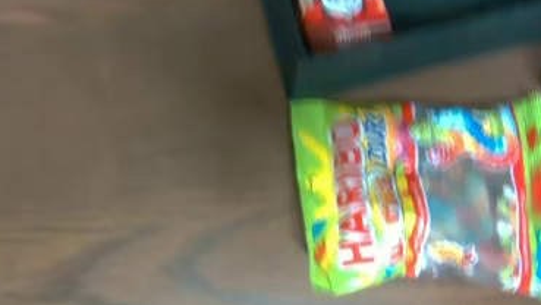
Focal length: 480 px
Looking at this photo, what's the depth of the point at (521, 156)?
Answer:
Estimated at 0.349 m.
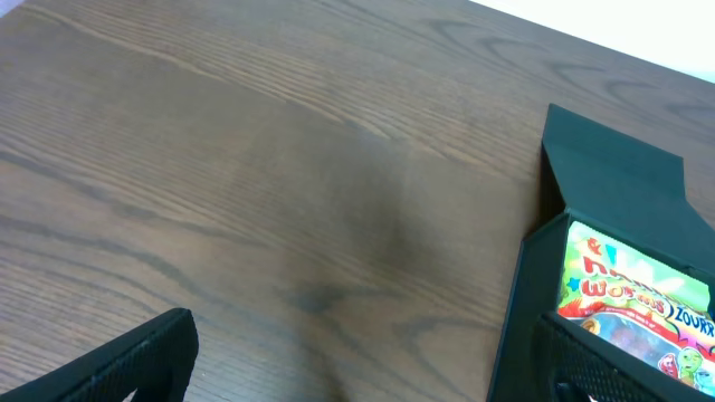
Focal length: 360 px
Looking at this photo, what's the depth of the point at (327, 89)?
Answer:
Estimated at 0.469 m.
